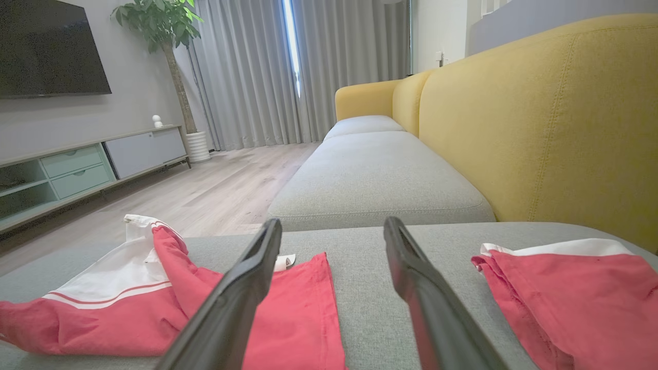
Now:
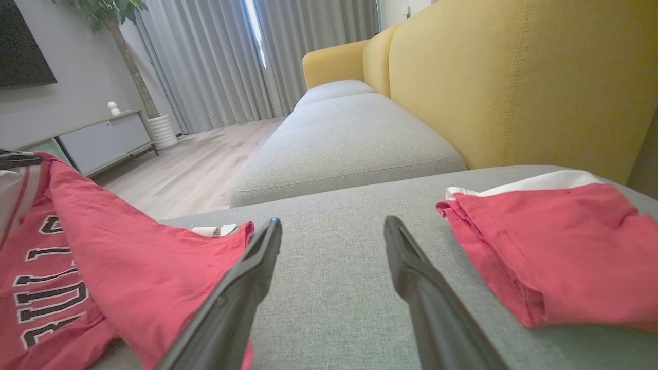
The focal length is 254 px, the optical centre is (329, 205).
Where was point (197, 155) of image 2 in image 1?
[226, 172]
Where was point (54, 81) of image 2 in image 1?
[109, 92]
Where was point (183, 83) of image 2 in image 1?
[222, 104]
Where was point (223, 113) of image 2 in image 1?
[255, 135]
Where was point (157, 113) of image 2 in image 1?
[195, 129]
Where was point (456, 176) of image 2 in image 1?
[487, 227]
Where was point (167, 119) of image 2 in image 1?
[203, 136]
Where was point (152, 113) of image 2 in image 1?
[190, 129]
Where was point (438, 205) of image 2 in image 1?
[473, 259]
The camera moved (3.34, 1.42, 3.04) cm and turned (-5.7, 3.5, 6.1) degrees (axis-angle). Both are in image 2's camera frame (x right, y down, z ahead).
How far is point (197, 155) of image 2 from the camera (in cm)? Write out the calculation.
In image 1: (226, 172)
Lens distortion: small
Corrected for the turn = (226, 172) rotated by (5.7, -3.5, -6.1) degrees = (201, 157)
Shift in x = 201 − 197 = 4 px, too small to triangulate
Estimated depth ≈ 240.8 cm
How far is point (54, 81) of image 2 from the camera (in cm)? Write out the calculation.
In image 1: (109, 92)
Lens distortion: too large to triangulate
Estimated depth ≈ 197.9 cm
